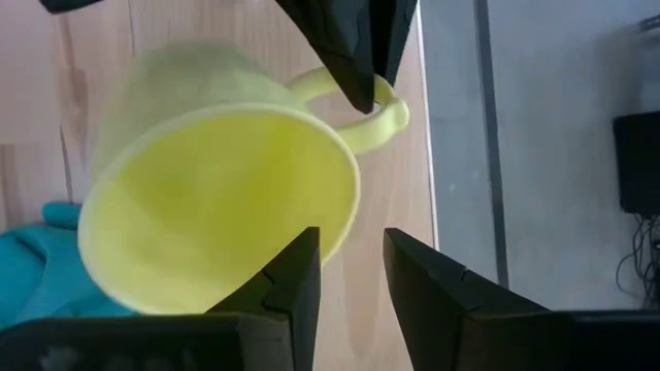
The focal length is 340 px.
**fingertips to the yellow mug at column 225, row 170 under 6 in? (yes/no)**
yes

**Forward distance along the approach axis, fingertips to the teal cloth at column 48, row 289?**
About 9.9 cm along the axis.

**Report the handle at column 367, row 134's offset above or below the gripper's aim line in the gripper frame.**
Move the gripper 2.9 cm up.

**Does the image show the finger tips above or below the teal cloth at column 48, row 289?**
The finger tips appear above the teal cloth at column 48, row 289 in the image.

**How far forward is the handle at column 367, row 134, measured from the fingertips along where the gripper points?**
Around 2.6 cm to go.

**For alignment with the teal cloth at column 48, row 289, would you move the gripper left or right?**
Left, I think.

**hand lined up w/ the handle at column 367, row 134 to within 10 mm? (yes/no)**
no

